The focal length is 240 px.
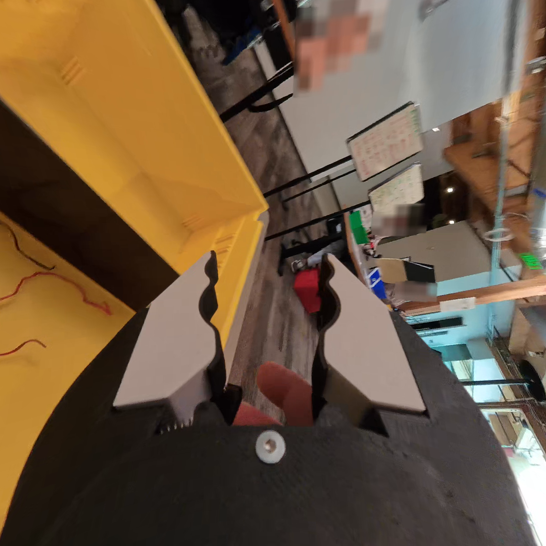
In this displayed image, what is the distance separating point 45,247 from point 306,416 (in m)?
0.203

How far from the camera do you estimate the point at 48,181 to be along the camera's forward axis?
13.3 cm

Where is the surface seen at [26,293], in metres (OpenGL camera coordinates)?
(-0.160, -0.014, -0.156)

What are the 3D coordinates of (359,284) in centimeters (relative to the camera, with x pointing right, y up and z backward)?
(3.7, -0.5, -10.6)

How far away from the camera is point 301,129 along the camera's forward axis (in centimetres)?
410.4

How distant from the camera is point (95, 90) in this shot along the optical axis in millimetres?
220

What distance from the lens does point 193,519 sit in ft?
0.128

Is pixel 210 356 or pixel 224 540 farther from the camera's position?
pixel 210 356

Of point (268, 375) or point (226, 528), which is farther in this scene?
point (268, 375)

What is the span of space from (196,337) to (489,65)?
5.135 meters

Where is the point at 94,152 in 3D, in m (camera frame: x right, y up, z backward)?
(-0.162, 0.109, -0.223)

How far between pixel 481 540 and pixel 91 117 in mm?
336

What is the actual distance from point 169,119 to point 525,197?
6.176 metres

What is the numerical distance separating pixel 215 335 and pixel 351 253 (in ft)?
6.585

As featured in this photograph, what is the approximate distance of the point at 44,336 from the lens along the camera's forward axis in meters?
0.157

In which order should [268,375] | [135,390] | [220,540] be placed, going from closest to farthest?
[220,540] < [135,390] < [268,375]

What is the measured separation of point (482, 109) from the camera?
4.980 metres

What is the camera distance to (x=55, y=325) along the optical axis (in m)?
0.164

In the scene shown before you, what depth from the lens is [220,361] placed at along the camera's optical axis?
73 millimetres

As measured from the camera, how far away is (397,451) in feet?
0.159

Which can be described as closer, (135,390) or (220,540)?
(220,540)

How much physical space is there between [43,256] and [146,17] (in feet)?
0.626

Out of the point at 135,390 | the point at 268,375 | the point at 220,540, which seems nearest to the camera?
the point at 220,540
